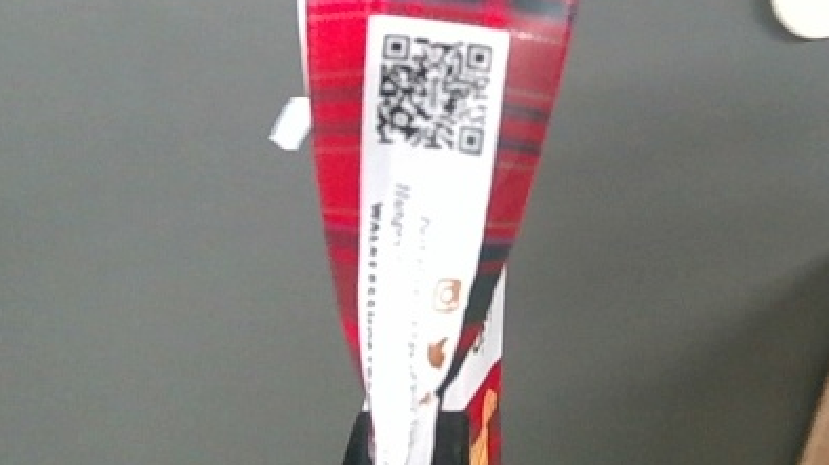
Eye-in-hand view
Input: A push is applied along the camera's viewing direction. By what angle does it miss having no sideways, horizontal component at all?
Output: about 18 degrees
